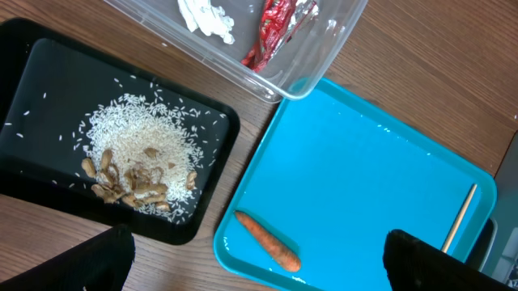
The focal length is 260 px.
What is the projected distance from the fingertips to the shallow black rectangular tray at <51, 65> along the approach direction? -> The shallow black rectangular tray at <51, 65>: 9.9 in.
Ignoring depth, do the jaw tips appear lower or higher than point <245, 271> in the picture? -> In the picture, the jaw tips appear higher than point <245, 271>.
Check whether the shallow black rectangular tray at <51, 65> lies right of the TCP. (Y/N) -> N.
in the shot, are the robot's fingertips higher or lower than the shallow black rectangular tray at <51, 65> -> In the shot, the robot's fingertips appear lower than the shallow black rectangular tray at <51, 65>.
